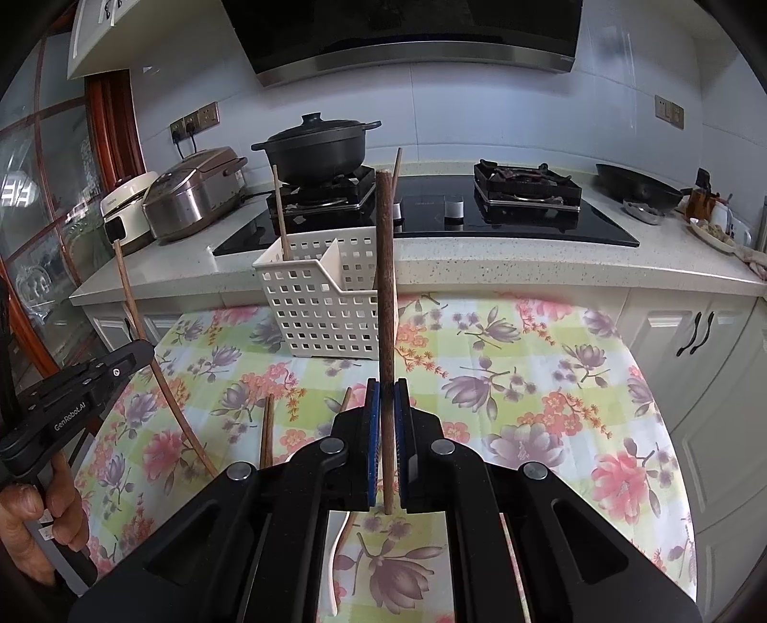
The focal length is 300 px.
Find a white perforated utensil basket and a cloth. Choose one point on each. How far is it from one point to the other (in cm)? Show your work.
White perforated utensil basket: pixel (320, 295), depth ≈ 31.8 cm
Cloth: pixel (520, 379), depth ≈ 32.0 cm
Offset in the image plane ≈ 25.1 cm
Depth offset = 32.0 - 31.8 = 0.2 cm
Distance = sqrt(offset in the image plane^2 + depth offset^2) = sqrt(25.1^2 + 0.2^2) = 25.1 cm
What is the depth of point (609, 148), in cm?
65.6
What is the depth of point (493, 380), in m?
0.325
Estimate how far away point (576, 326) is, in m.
0.375
